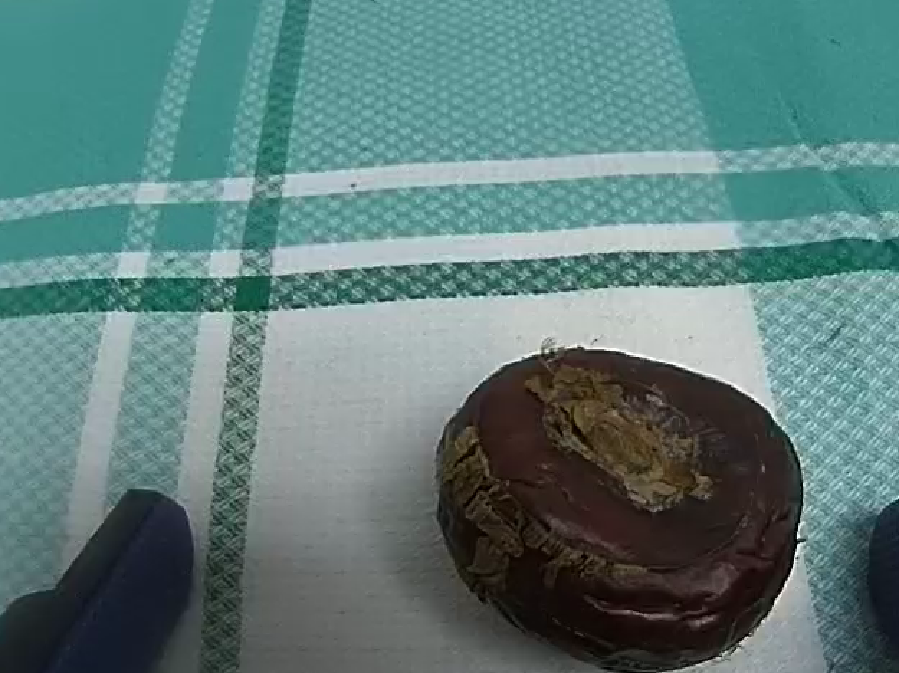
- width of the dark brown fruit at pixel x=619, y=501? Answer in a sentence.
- Measured across, the dark brown fruit at pixel x=619, y=501 comes to 4.3 cm.
